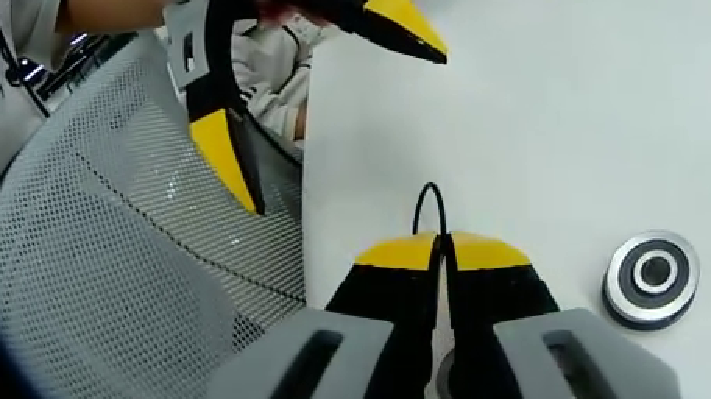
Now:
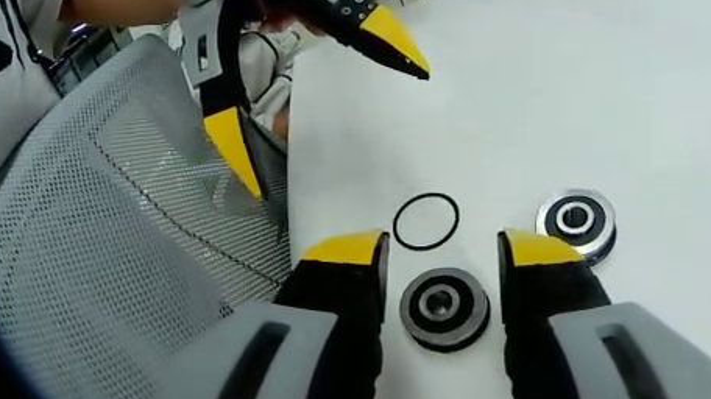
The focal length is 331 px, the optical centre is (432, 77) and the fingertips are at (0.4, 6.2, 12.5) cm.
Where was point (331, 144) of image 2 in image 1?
[348, 142]
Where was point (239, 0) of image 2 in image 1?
out of view
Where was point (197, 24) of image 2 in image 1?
[183, 21]
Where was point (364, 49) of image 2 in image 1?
[370, 34]
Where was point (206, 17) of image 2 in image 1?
[193, 14]
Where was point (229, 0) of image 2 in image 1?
out of view
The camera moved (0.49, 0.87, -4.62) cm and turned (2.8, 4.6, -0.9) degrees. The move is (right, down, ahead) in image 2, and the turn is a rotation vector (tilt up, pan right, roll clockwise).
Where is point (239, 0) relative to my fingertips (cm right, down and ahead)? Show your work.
Same point in image 1: out of view, so can't triangulate
Depth ≈ 19.1 cm
Right of the camera ≈ -13.0 cm
Down from the camera ≈ -5.2 cm
From the fingertips = (right, down, depth) − fingertips = (-13.0, -5.2, 19.1) − (0.4, 6.2, 12.5) = (-13.4, -11.4, 6.6) cm
Between the fingers? no
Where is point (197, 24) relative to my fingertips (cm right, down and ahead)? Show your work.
Same point in image 1: (183, 21)
Lens distortion: too large to triangulate
Depth ≈ 16.3 cm
Right of the camera ≈ -14.4 cm
Down from the camera ≈ -3.3 cm
From the fingertips = (right, down, depth) − fingertips = (-14.4, -3.3, 16.3) − (0.4, 6.2, 12.5) = (-14.8, -9.5, 3.8) cm
Between the fingers? no
